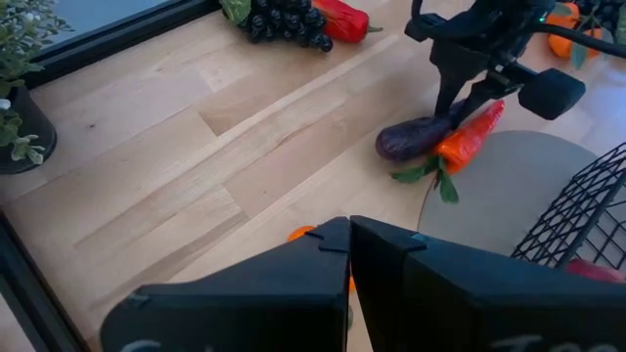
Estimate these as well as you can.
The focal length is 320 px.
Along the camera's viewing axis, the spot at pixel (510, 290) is 0.044 m out.
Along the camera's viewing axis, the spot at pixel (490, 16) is 0.291 m out.
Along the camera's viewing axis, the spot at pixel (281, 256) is 0.061 m out.
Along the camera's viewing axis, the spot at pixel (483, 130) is 0.372 m out.
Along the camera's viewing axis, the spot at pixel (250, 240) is 0.307 m out.
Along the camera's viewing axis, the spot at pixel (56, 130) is 0.305 m out.
